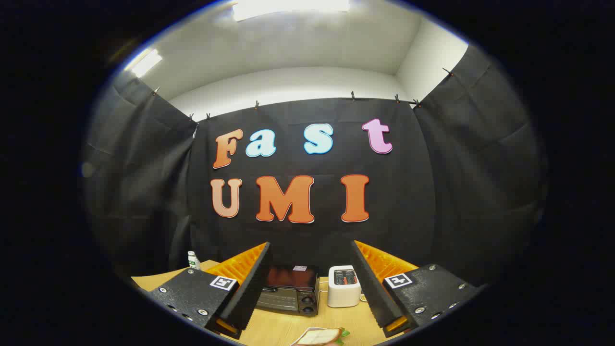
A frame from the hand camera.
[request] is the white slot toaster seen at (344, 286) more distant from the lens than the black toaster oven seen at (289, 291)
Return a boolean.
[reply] True
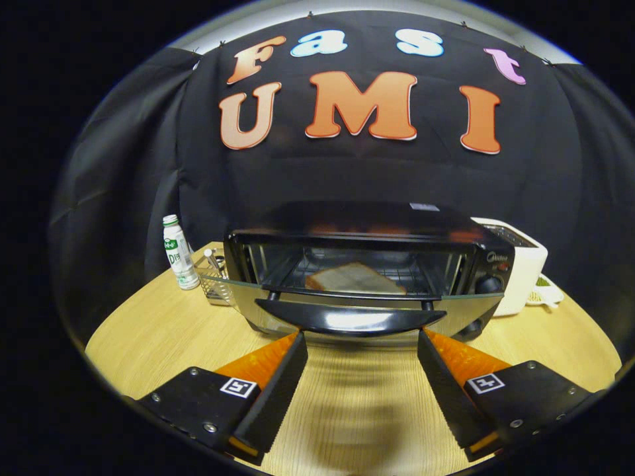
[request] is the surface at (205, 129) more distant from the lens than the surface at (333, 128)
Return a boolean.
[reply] True
